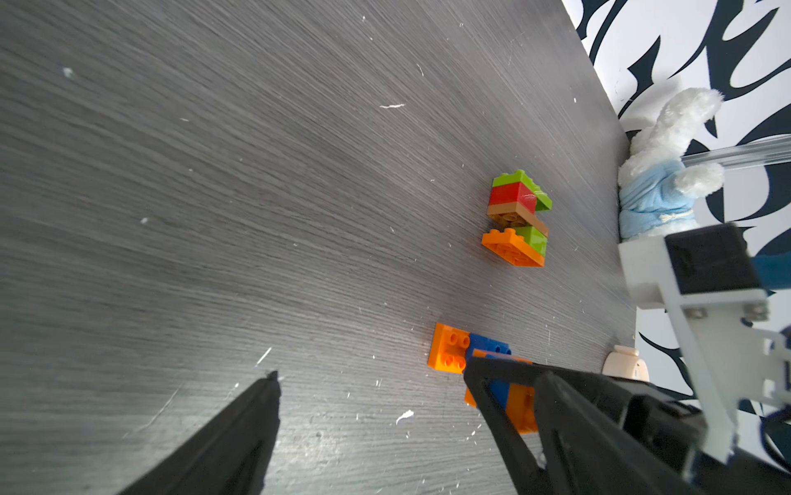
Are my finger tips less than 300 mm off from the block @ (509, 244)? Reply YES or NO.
YES

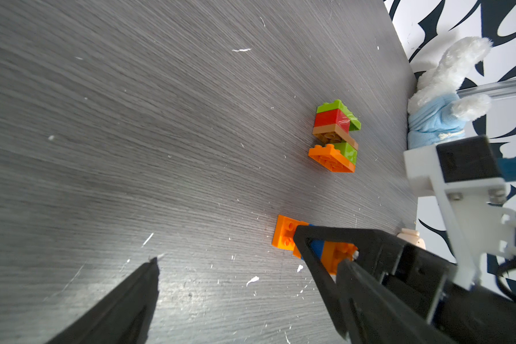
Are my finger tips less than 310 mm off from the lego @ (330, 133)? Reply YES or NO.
YES

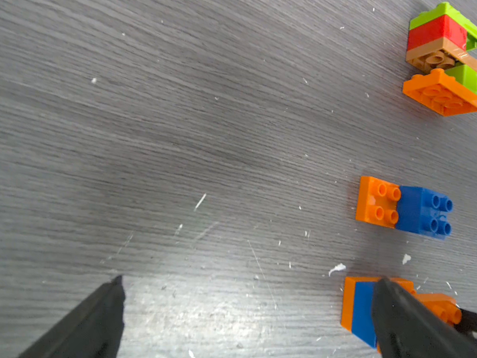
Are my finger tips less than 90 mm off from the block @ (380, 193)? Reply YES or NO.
NO

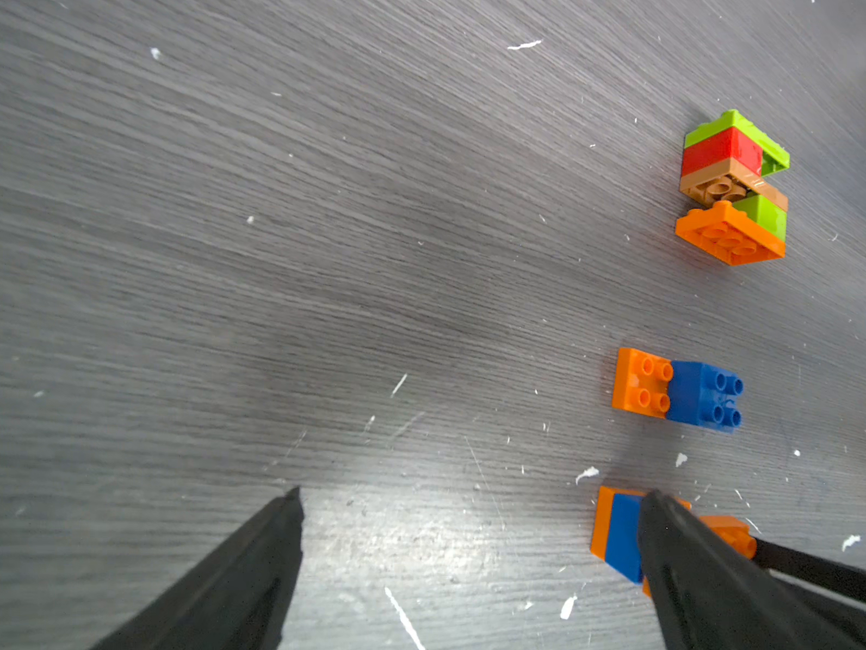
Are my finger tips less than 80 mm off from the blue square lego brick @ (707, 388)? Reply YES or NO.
NO

